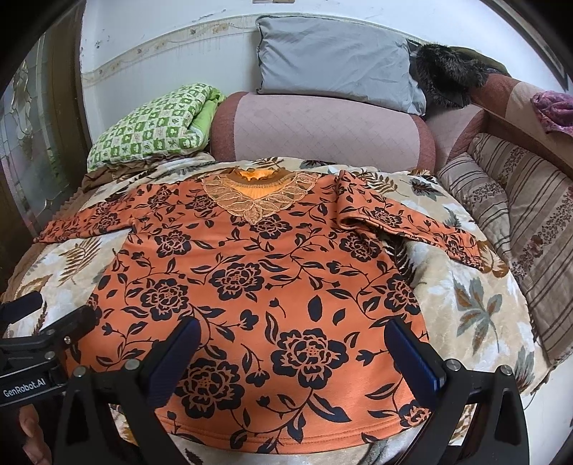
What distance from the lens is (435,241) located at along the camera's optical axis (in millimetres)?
336

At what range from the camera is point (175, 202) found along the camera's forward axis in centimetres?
43.8

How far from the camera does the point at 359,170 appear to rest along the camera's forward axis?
0.556m

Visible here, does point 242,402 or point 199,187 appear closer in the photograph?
point 242,402

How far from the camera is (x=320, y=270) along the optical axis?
0.305 m

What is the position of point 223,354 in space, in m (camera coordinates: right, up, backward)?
(-0.072, -0.111, -0.211)

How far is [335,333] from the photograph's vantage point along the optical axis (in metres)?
0.235

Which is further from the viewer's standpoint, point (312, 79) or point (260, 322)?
point (312, 79)

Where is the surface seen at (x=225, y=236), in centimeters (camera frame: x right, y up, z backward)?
(-10.7, 2.4, -35.5)

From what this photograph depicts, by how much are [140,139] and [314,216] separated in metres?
0.605

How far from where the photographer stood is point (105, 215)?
39.0cm

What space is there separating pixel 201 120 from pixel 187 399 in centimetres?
75.9

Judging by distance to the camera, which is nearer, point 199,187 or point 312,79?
point 199,187

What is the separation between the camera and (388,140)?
607 mm

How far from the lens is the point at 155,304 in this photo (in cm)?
24.6

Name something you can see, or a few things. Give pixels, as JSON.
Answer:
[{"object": "grey pillow", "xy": [333, 61]}, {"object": "striped cushion", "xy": [519, 222]}]

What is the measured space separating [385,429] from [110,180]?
2.873 ft

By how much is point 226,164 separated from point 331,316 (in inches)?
21.75
